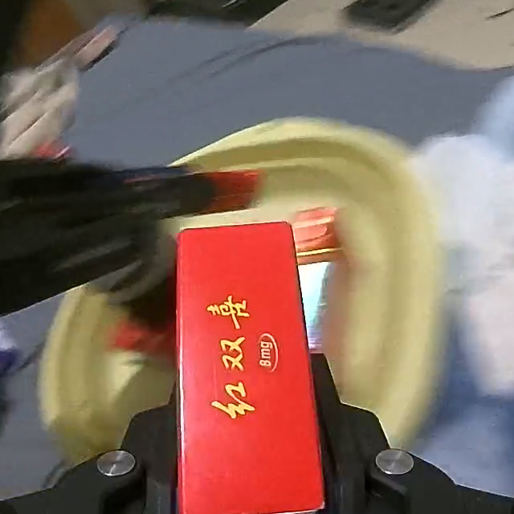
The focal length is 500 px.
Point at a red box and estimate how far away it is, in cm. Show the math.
Position in the image: (246, 377)
Edge pixels: (179, 377), (310, 367)
Size in the image = sqrt((310 - 179)^2 + (377 - 367)^2) = 131 px
Physical size: about 2.3 cm
Depth = focal length * physical size / size in the image = 500 * 2.3 / 131 = 8.8 cm
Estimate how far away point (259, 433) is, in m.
0.080
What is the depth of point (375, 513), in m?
0.070
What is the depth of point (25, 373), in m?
0.433
